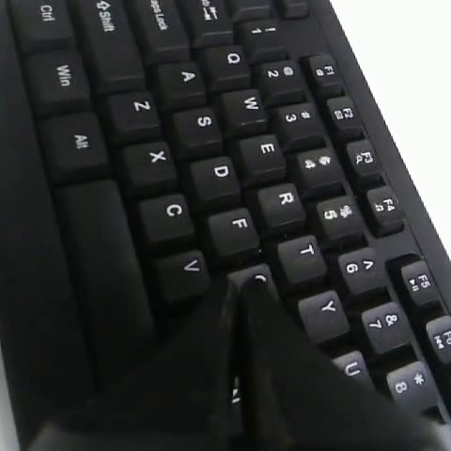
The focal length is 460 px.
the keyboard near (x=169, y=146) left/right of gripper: left
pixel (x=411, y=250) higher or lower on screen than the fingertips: higher
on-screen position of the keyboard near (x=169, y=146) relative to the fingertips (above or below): above
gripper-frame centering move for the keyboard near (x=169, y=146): left: 0.022 metres and up: 0.039 metres
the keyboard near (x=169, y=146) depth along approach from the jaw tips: 0.049 metres
